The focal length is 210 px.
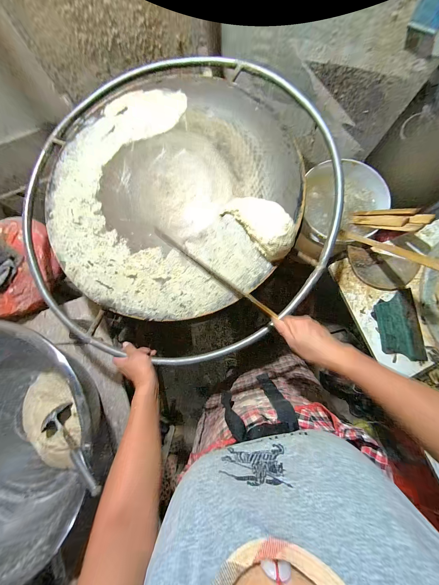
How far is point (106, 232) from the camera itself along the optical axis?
52.0cm

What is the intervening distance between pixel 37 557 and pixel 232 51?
1458 mm

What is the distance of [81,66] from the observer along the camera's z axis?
0.653 meters

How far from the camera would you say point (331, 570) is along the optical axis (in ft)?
0.489

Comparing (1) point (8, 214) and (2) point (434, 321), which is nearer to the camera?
(2) point (434, 321)

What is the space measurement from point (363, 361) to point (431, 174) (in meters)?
1.205

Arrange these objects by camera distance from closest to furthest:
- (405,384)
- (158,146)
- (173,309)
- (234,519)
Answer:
(234,519)
(405,384)
(173,309)
(158,146)

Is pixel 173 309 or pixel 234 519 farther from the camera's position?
pixel 173 309

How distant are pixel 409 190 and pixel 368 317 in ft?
3.082

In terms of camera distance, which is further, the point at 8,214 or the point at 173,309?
the point at 8,214

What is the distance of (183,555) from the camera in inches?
7.02

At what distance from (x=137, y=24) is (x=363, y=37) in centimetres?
61.8

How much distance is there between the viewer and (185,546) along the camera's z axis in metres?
0.182

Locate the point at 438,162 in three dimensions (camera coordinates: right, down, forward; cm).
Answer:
(98.6, -58.7, 96.1)

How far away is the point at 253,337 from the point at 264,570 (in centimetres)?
33.6

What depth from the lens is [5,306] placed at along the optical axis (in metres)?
0.684

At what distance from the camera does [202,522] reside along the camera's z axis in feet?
0.636

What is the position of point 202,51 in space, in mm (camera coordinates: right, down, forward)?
(-51, -714, 632)

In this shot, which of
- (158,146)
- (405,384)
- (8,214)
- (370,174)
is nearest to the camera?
(405,384)

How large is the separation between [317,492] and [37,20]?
108.4cm

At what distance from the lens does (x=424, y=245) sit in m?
0.651

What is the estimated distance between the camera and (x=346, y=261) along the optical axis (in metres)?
0.641

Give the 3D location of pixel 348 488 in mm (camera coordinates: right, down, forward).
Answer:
(114, 173, 188)
